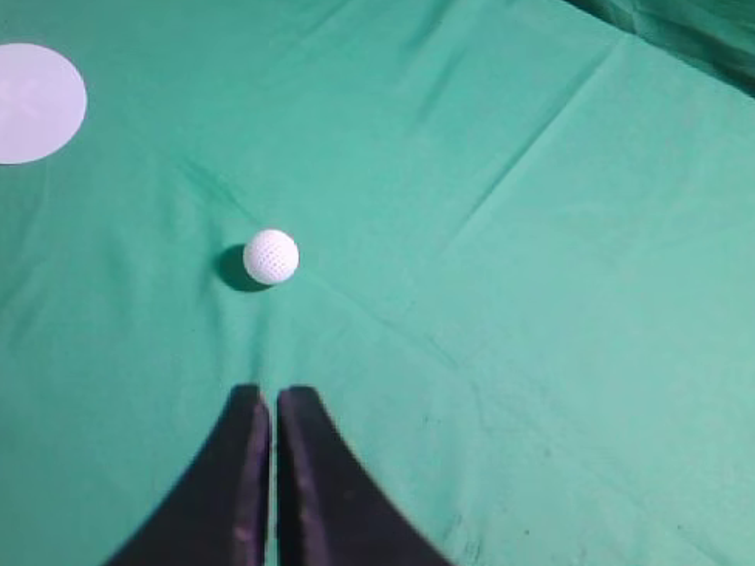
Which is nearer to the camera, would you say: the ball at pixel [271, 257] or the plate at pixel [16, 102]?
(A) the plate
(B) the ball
(B) the ball
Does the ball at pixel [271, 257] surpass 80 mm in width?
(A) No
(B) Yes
(A) No
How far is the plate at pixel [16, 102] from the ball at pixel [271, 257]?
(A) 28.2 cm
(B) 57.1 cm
(A) 28.2 cm
